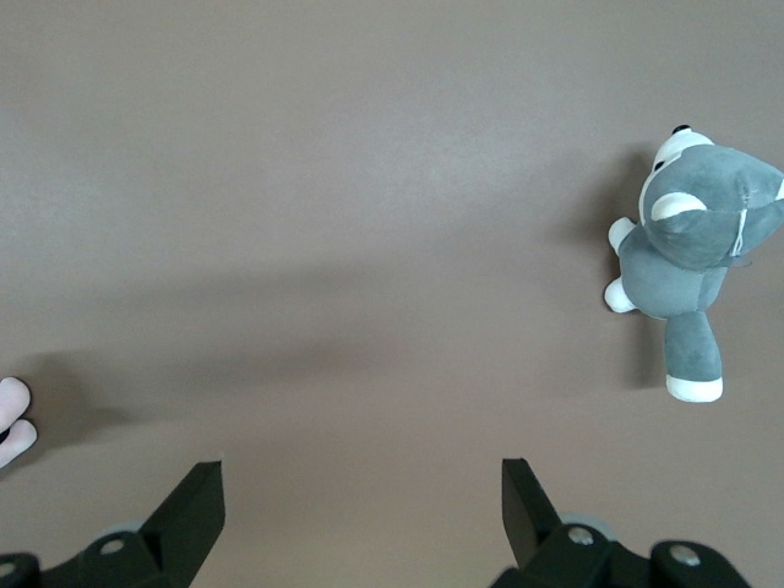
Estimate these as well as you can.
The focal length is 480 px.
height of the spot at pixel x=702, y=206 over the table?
15 centimetres
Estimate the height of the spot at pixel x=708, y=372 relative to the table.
10 centimetres
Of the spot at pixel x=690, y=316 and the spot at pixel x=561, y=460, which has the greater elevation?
the spot at pixel x=690, y=316
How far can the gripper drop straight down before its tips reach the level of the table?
40 centimetres
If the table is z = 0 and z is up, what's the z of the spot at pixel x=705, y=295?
9 centimetres
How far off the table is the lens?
55 centimetres
